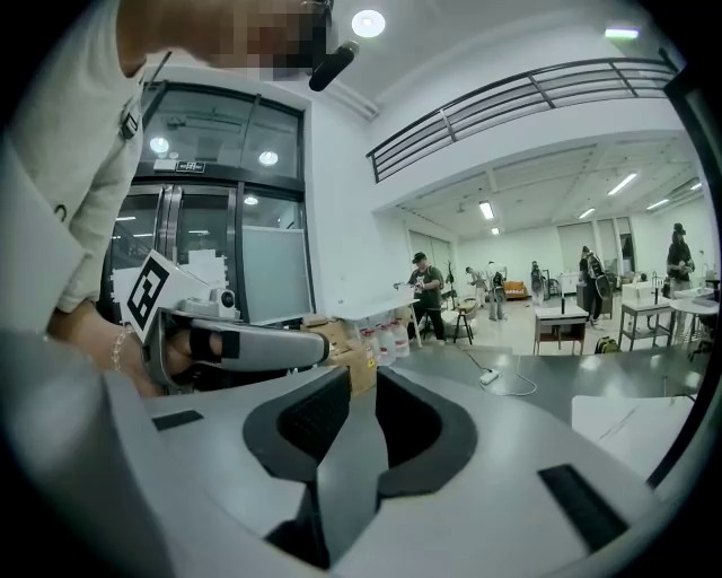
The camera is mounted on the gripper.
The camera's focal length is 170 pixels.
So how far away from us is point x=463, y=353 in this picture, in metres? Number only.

2.037

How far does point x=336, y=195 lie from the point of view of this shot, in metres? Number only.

2.475

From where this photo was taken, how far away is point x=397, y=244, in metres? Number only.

3.539

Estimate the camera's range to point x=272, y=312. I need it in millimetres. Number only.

2086

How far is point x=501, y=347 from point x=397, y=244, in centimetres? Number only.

270.2

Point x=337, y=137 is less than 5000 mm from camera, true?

Yes

